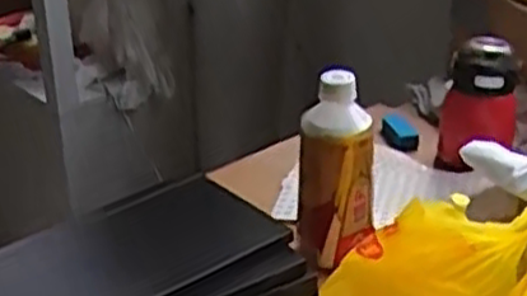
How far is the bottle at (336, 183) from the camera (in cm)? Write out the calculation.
Endpoints: (333, 67), (332, 270)
True size ~ 18.5 cm
Size in the image = sqrt((333 - 332)**2 + (270 - 67)**2) = 203 px
Focal length ~ 860 px
Distance from the camera = focal length * true size / size in the image = 860 * 18.5 / 203 = 78.4 cm
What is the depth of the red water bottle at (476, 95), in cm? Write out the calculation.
Endpoints: (483, 35), (469, 171)
True size ~ 15.1 cm
Size in the image = sqrt((483 - 469)**2 + (171 - 35)**2) = 137 px
Distance from the camera = focal length * true size / size in the image = 860 * 15.1 / 137 = 94.8 cm
